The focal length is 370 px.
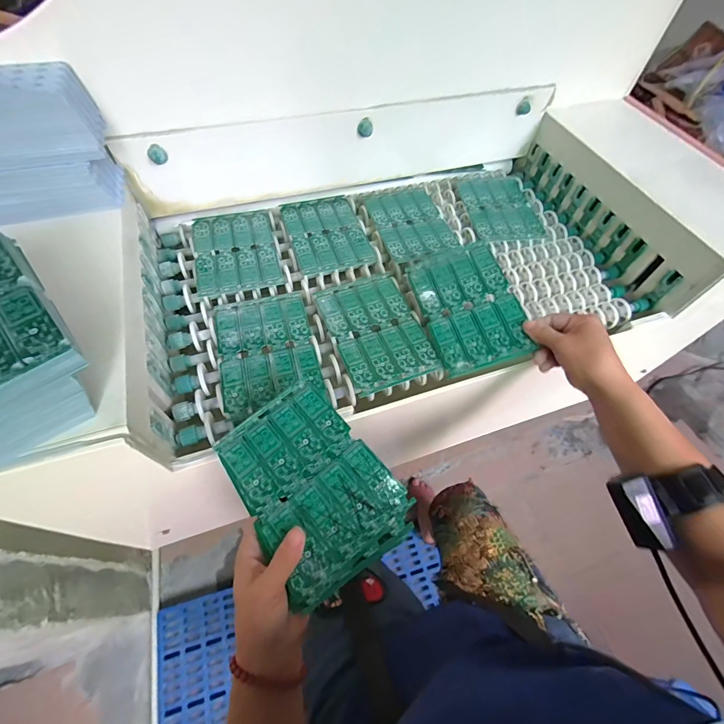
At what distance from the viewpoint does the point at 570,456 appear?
55.95 inches

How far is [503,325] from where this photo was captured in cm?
47.5

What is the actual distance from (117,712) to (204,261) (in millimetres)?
1317

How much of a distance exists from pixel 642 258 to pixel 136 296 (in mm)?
727

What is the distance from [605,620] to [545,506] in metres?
0.348

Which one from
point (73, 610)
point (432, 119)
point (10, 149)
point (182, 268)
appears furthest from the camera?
point (73, 610)

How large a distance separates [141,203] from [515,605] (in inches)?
31.48

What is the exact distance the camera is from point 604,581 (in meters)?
1.178

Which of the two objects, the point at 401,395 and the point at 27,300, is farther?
the point at 401,395

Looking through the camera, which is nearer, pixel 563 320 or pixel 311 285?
pixel 563 320

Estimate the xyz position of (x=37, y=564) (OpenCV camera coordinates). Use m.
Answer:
(-0.655, 0.408, 0.741)

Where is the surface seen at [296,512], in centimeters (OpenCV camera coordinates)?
(-6.2, 14.2, 34.6)

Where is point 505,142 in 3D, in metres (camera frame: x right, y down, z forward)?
(0.273, -0.418, 0.698)

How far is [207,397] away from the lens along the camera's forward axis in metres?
0.470

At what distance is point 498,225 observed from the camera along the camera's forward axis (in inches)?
24.85

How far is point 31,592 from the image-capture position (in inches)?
27.91

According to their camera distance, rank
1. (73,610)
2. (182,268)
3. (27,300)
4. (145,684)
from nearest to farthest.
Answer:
1. (27,300)
2. (182,268)
3. (73,610)
4. (145,684)

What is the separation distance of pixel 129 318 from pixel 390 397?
30.9cm

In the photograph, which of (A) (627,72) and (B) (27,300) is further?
(A) (627,72)

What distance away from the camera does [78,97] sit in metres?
0.395

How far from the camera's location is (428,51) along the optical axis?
0.859m

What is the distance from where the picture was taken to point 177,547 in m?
1.251

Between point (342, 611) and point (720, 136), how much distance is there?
2.690 meters
